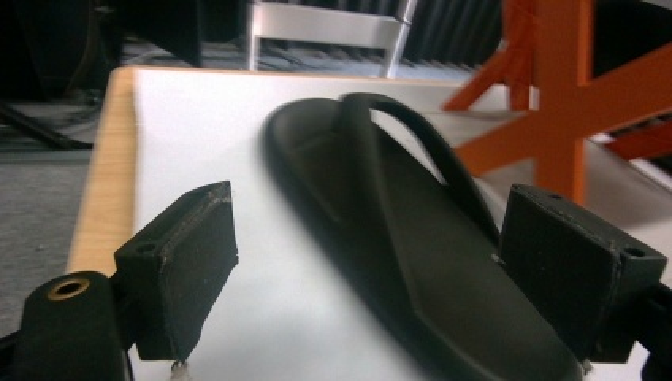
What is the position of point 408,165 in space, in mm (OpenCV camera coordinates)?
(56, -19, 266)

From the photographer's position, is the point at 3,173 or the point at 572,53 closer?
the point at 572,53

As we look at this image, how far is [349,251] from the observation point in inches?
7.72

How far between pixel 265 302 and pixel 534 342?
13.9 centimetres

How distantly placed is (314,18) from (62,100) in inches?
44.93

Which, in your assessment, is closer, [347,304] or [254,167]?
[347,304]

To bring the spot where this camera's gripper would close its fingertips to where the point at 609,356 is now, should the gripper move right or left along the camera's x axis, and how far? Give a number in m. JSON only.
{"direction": "right", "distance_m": 0.047}

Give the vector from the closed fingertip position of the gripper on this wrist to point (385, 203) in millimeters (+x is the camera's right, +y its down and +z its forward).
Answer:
(19, 0, 81)

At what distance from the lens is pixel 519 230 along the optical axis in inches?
3.66

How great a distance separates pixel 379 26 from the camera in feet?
5.82

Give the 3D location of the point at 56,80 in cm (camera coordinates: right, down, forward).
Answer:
(-106.3, -42.0, 129.6)

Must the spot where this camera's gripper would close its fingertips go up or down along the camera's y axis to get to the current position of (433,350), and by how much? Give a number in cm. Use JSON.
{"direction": "down", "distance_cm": 6.7}

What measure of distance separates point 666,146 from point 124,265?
1.605 feet

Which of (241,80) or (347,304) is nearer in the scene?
(347,304)

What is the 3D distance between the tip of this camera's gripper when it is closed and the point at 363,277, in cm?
8.4

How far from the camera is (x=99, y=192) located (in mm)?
243

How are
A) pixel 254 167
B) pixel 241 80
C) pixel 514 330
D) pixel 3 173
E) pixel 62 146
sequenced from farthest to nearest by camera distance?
pixel 62 146, pixel 3 173, pixel 241 80, pixel 254 167, pixel 514 330

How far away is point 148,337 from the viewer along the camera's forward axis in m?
0.07

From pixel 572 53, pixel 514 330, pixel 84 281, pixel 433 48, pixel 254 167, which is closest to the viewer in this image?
pixel 84 281

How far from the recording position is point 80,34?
123.6 centimetres

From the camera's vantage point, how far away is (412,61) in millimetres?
2347

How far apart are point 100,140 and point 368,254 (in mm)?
250

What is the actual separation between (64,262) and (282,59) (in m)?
1.58

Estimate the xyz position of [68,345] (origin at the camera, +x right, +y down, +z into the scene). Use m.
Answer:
(-0.039, 0.022, 0.050)

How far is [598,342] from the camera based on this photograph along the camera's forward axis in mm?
70

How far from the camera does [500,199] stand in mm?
280

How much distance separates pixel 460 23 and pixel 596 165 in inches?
88.78
